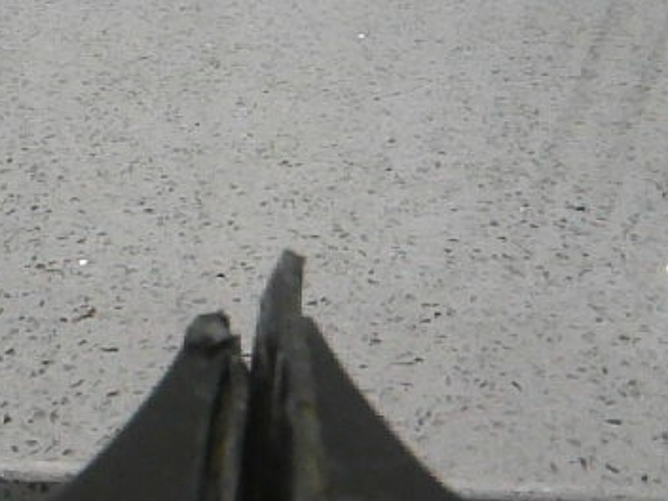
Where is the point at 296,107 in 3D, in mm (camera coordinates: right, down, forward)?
(-13, -51, 332)

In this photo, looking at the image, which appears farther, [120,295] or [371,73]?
[371,73]

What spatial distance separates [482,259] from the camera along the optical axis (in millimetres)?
260

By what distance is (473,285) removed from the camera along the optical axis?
0.25 meters

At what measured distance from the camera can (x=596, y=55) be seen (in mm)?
393

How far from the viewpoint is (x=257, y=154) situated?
0.30 meters

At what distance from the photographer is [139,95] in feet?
1.08

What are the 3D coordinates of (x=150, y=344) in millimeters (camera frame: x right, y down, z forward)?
(-43, 22, 219)

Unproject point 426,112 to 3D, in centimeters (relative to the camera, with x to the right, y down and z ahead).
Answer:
(3.3, -5.0, 33.5)

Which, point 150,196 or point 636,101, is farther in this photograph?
point 636,101

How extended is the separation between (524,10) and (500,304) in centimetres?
23.6

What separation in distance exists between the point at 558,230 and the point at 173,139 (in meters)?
0.12

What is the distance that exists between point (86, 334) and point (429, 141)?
0.15m

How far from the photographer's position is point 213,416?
89 millimetres

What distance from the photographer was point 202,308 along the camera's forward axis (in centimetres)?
23.1

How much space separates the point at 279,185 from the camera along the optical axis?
0.935ft

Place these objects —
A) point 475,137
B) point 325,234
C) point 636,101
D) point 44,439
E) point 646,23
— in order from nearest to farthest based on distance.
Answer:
point 44,439
point 325,234
point 475,137
point 636,101
point 646,23

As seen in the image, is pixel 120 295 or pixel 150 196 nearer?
pixel 120 295

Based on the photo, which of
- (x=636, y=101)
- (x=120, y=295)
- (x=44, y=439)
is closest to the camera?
(x=44, y=439)

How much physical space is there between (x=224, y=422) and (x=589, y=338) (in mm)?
158

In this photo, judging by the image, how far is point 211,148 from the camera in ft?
0.98

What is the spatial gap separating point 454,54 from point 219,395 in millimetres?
313

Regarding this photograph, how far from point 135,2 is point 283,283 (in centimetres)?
31.9
